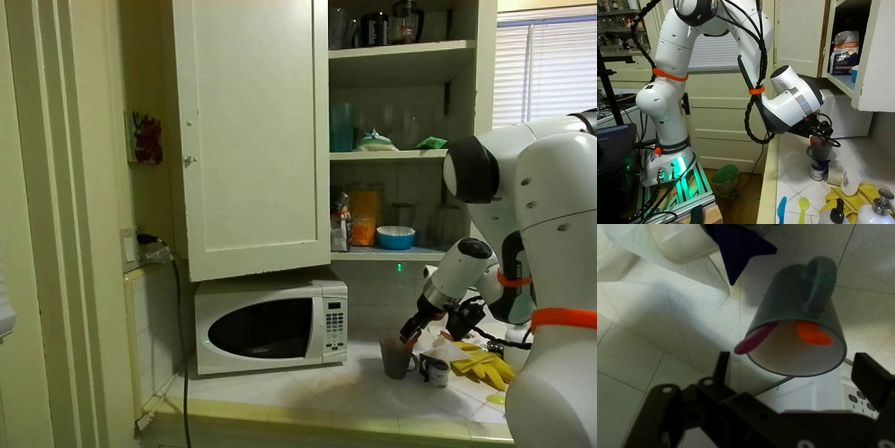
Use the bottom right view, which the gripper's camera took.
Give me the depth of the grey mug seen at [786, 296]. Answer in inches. approx. 8.0 in
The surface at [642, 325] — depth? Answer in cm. approx. 41.2 cm
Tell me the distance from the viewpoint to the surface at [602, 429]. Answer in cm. approx. 36.0 cm
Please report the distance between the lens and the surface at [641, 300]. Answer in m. approx. 0.356 m
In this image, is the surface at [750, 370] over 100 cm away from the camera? no
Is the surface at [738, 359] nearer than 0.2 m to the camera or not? no
